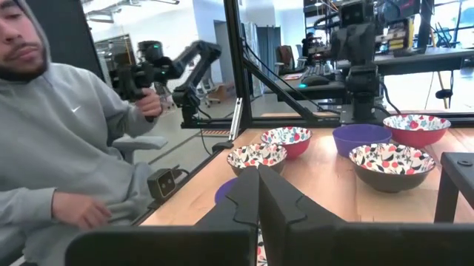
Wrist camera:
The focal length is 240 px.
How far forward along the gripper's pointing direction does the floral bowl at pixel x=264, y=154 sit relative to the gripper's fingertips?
That'd be 0.380 meters.
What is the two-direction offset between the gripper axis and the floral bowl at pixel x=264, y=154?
It's 0.051 meters to the right and 0.167 meters down in the gripper's frame.
